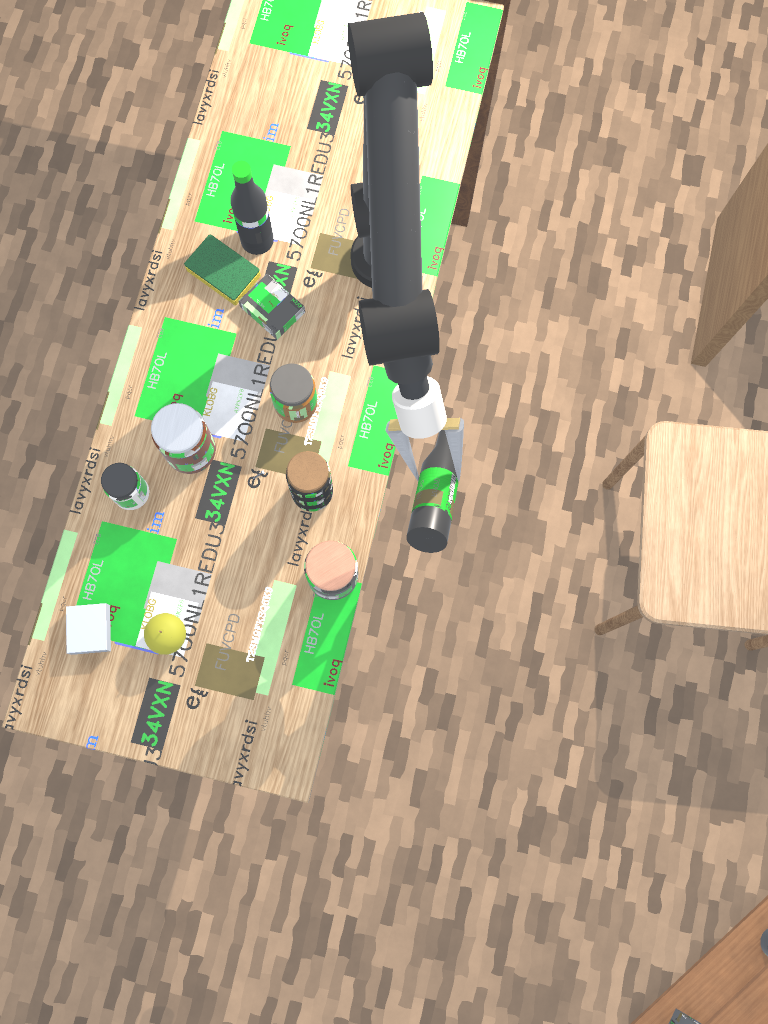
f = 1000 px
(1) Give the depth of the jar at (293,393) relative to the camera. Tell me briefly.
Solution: The estimated depth of the jar at (293,393) from the camera is 165 cm.
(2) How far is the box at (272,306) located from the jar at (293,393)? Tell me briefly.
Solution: A string stretched from the box at (272,306) to the jar at (293,393) would measure 20 cm.
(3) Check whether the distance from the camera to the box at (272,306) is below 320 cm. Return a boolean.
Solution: true
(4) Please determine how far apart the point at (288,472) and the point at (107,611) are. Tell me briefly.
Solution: Straight-line distance, the point at (288,472) to the point at (107,611): 39 cm.
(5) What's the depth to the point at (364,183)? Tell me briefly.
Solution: The estimated depth of the point at (364,183) from the camera is 152 cm.
